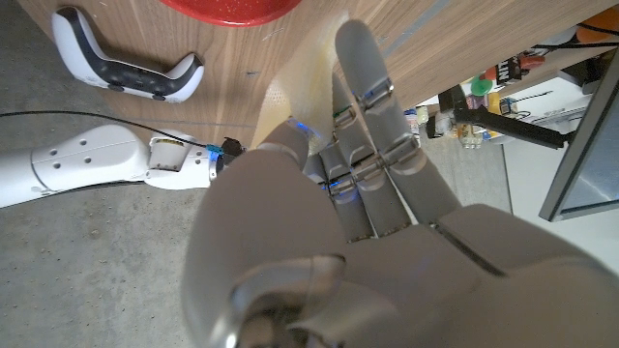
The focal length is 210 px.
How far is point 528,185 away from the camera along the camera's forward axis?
1.65m

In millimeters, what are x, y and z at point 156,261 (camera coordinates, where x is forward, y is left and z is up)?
(718, 517, -237)

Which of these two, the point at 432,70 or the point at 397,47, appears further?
the point at 432,70

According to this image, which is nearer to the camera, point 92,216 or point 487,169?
point 92,216

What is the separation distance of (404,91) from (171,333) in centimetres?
99.8

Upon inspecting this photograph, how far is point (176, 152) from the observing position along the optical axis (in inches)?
14.78

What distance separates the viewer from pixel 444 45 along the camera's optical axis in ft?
1.22

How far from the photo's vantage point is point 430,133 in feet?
4.08

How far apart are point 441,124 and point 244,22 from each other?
48.97 inches

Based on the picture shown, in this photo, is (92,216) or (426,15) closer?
(426,15)

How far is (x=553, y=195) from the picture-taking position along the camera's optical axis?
45.6 cm

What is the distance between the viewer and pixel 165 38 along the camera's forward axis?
0.978ft

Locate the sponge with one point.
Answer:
(302, 89)

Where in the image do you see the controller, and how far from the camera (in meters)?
(127, 66), 0.297 meters

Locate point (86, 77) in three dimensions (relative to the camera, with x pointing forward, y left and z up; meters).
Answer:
(0.285, 0.298, 0.131)

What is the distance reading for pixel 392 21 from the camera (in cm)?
30.7

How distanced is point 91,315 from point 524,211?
2557 millimetres

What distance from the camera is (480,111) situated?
730 mm

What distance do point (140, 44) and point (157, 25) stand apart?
5.3cm
